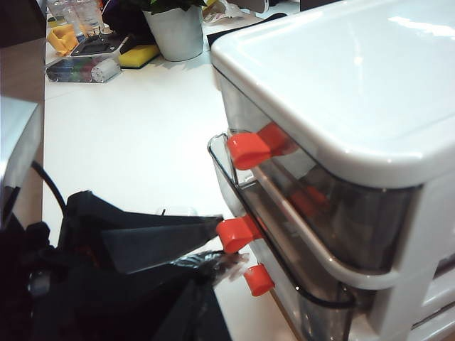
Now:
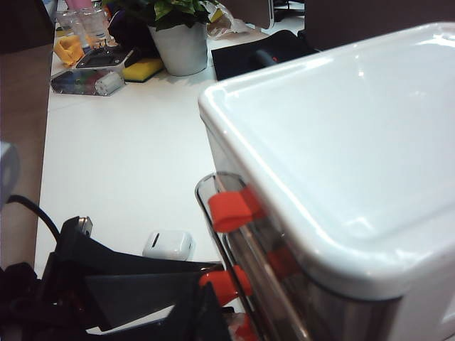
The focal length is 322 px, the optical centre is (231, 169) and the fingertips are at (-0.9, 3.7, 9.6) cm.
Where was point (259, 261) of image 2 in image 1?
[277, 200]
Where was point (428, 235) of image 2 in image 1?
[437, 134]
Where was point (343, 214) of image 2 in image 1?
[356, 125]
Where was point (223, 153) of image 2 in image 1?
[239, 96]
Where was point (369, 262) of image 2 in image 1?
[388, 154]
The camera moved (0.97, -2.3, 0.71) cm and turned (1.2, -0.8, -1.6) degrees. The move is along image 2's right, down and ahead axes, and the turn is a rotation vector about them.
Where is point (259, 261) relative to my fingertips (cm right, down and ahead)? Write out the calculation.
Match in image 1: (277, 200)
Lens distortion: small
Without the rotation = (277, 200) rotated by (-1.2, 0.8, 1.6) degrees = (281, 208)
Disparity in y = 208 - 261 = -53 px
Pixels from centre = 208 - 169 = 39 px
Depth = (focal length * move down - pixels from centre * move ahead) / disparity = (322 * (-2.3) - 39 * 0.71) / (-53) = (-740.6 - 27.69) / (-53) = -768.29 / (-53) = 14.5 cm
Right of the camera = (x - centre x) * depth / focal length = (259 - 231) * 14.5 / 322 = 1.3 cm
Down from the camera = (y - centre y) * depth / focal length = (261 - 169) * 14.5 / 322 = 4.1 cm
Offset = (right, down, depth) - fingertips = (1.3, 4.1, 14.5) - (-0.9, 3.7, 9.6) = (2.2, 0.4, 4.9) cm
Between the fingers? no
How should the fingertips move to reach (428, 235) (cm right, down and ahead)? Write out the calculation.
Match in image 1: (437, 134)
Lens distortion: small
Without the rotation = (437, 134) rotated by (-1.2, 0.8, 1.6) degrees = (444, 146)
Disparity in y = 146 - 235 = -89 px
Pixels from centre = 146 - 169 = -23 px
Depth = (focal length * move down - pixels from centre * move ahead) / disparity = (322 * (-2.3) - (-23) * 0.71) / (-89) = (-740.6 - (-16.33)) / (-89) = -724.27 / (-89) = 8.1 cm
Right of the camera = (x - centre x) * depth / focal length = (428 - 231) * 8.1 / 322 = 5.0 cm
Down from the camera = (y - centre y) * depth / focal length = (235 - 169) * 8.1 / 322 = 1.7 cm
Offset = (right, down, depth) - fingertips = (5.0, 1.7, 8.1) - (-0.9, 3.7, 9.6) = (5.9, -2.0, -1.5) cm
Between the fingers? no
